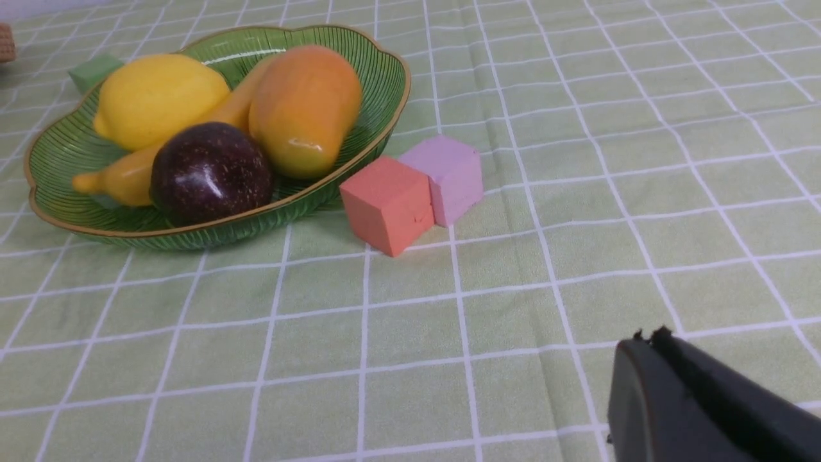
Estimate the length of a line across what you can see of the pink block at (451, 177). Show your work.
Actual size ≈ 4.6 cm
Edges: (428, 138), (469, 208)
Apparent size = sqrt((469 - 428)^2 + (208 - 138)^2) = 81 px
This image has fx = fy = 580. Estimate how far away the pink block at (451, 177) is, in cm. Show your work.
Distance from the camera = focal length * actual size / apparent size = 580 * 4.6 / 81 = 32.9 cm
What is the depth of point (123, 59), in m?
0.570
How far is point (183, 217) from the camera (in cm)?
30.5
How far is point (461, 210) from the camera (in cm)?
32.9
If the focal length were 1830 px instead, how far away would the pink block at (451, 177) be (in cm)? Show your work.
Distance from the camera = focal length * actual size / apparent size = 1830 * 4.6 / 81 = 103.9 cm
